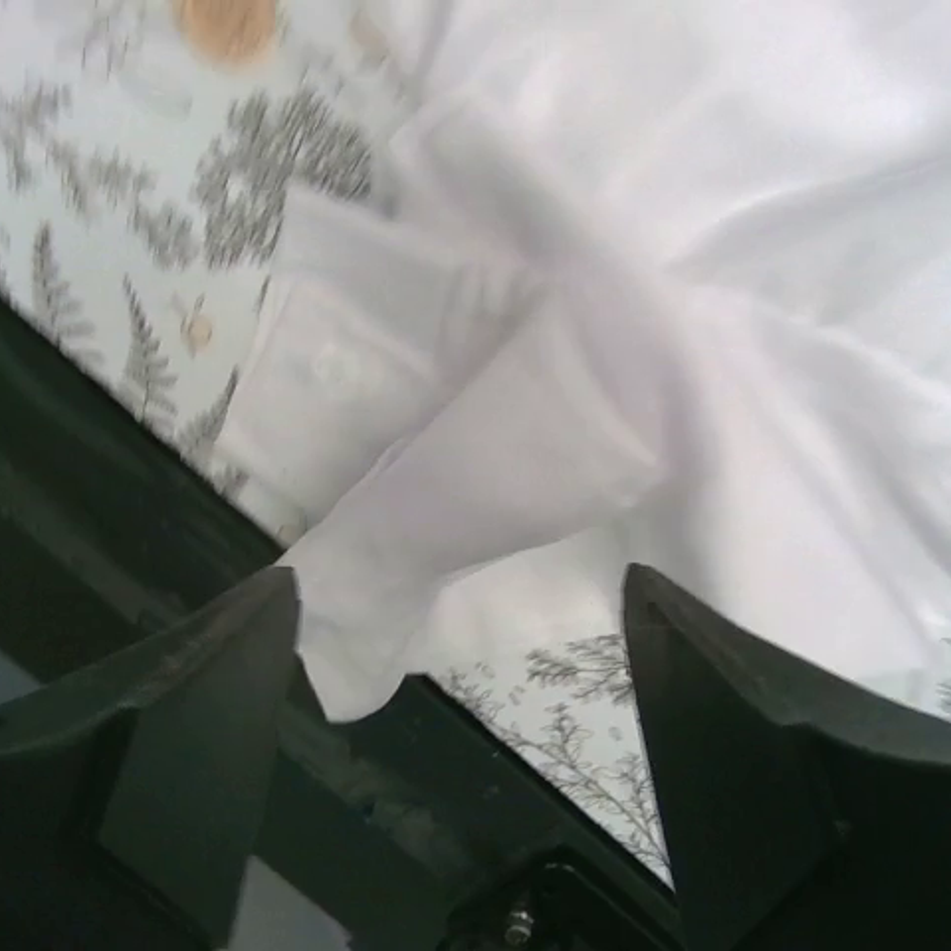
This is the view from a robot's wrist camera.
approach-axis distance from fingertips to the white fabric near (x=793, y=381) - 0.08 m
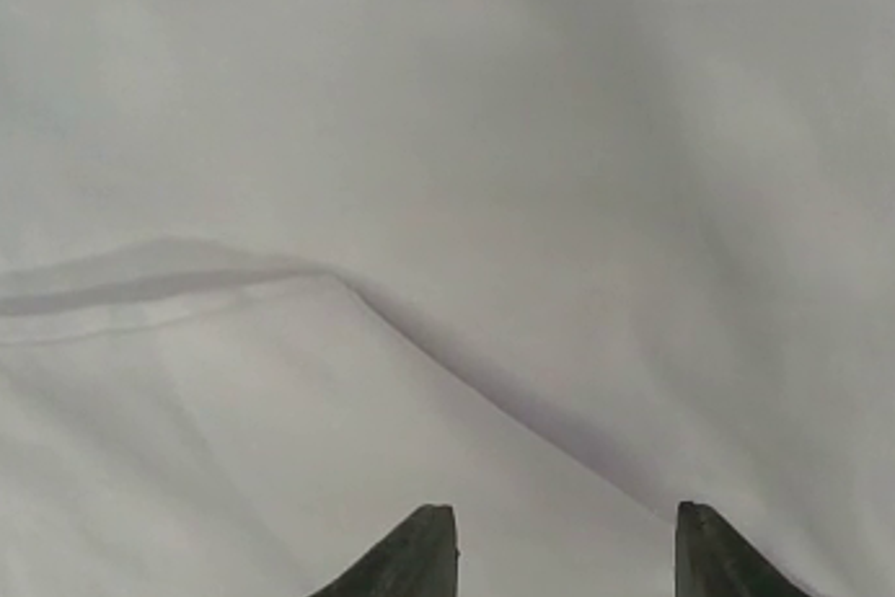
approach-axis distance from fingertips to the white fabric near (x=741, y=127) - 0.08 m
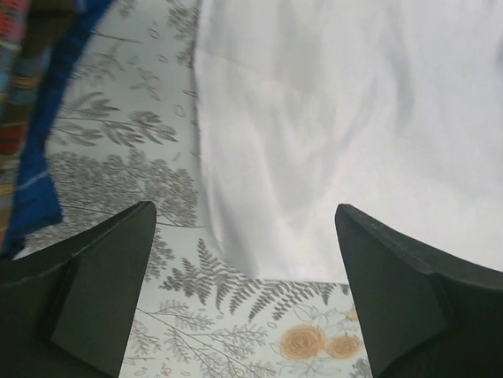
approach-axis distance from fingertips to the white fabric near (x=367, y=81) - 0.12 m
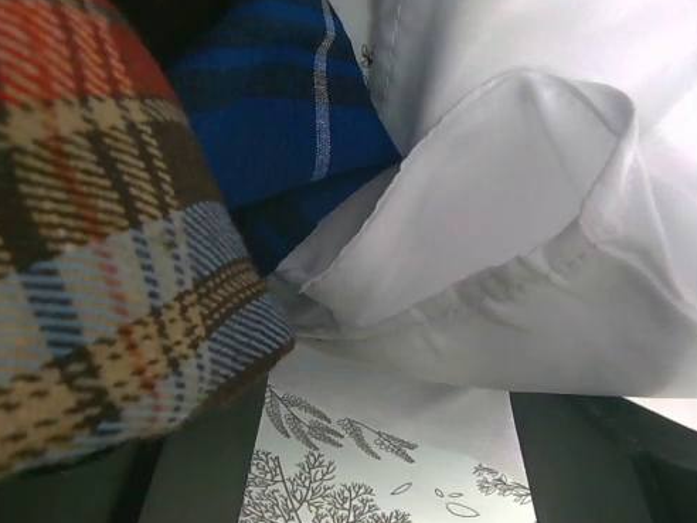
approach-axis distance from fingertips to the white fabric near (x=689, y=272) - 0.01 m
